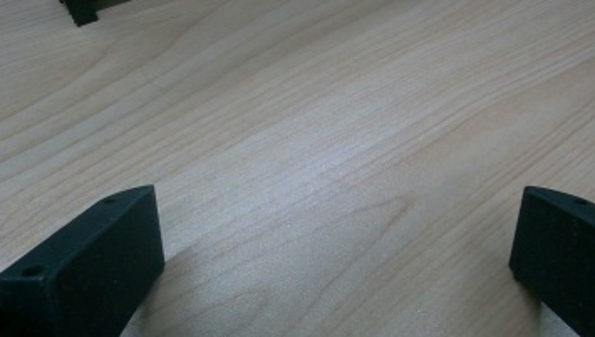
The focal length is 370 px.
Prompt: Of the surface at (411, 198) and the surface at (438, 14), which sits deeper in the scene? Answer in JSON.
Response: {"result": "surface at (438, 14)"}

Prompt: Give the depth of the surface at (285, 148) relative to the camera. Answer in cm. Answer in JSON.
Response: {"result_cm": 7.6}

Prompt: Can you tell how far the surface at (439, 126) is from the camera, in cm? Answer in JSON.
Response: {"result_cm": 8.0}

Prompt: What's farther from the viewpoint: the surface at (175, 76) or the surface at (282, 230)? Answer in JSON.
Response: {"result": "surface at (175, 76)"}

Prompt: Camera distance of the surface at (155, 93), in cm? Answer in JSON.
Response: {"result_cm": 8.7}

